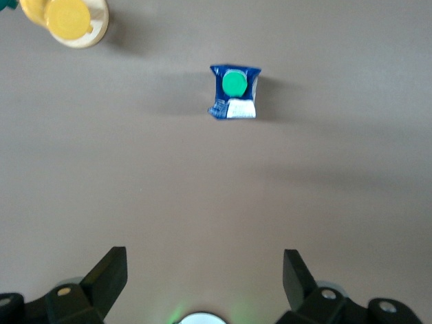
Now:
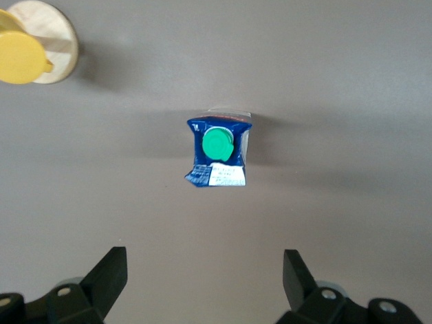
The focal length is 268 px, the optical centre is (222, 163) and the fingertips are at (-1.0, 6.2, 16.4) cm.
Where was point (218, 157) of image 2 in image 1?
[234, 93]
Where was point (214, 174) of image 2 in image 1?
[231, 108]
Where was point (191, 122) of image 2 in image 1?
[213, 67]
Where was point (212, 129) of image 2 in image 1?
[230, 72]
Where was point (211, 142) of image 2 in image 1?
[229, 82]
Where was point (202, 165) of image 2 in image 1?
[221, 101]
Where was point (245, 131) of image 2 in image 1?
[255, 74]
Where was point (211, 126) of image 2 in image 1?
[229, 69]
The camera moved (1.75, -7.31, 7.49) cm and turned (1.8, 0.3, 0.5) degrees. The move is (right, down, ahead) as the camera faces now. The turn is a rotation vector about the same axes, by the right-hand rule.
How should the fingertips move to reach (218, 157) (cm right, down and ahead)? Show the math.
Same point in image 1: (234, 93)
Lens distortion: small
With the camera's turn undone = (234, 93) rotated by (-1.8, -0.3, -0.5) degrees = (232, 102)
Disparity in y = 102 − 157 = -55 px
Pixels from centre = 102 − 163 = -61 px
Depth = (focal length × move down − pixels from centre × move ahead) ÷ disparity = (268 × (-7.31) − (-61) × 7.49) ÷ (-55) = (-1959.08 − (-456.89)) ÷ (-55) = -1502.19 ÷ (-55) = 27.3 cm
Right of the camera = (x − centre x) × depth ÷ focal length = (218 − 222) × 27.3 ÷ 268 = -0.4 cm
Down from the camera = (y − centre y) × depth ÷ focal length = (157 − 163) × 27.3 ÷ 268 = -0.6 cm
Offset = (right, down, depth) − fingertips = (-0.4, -0.6, 27.3) − (-1.0, 6.2, 16.4) = (0.6, -6.8, 10.9) cm
Between the fingers? no
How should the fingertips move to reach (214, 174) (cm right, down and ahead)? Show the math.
Same point in image 1: (231, 108)
Lens distortion: small
With the camera's turn undone = (231, 108) rotated by (-1.8, -0.3, -0.5) degrees = (229, 117)
Disparity in y = 117 − 174 = -57 px
Pixels from centre = 117 − 163 = -46 px
Depth = (focal length × move down − pixels from centre × move ahead) ÷ disparity = (268 × (-7.31) − (-46) × 7.49) ÷ (-57) = (-1959.08 − (-344.54)) ÷ (-57) = -1614.54 ÷ (-57) = 28.3 cm
Right of the camera = (x − centre x) × depth ÷ focal length = (214 − 222) × 28.3 ÷ 268 = -0.8 cm
Down from the camera = (y − centre y) × depth ÷ focal length = (174 − 163) × 28.3 ÷ 268 = 1.2 cm
Offset = (right, down, depth) − fingertips = (-0.8, 1.2, 28.3) − (-1.0, 6.2, 16.4) = (0.2, -5.0, 11.9) cm
Between the fingers? no
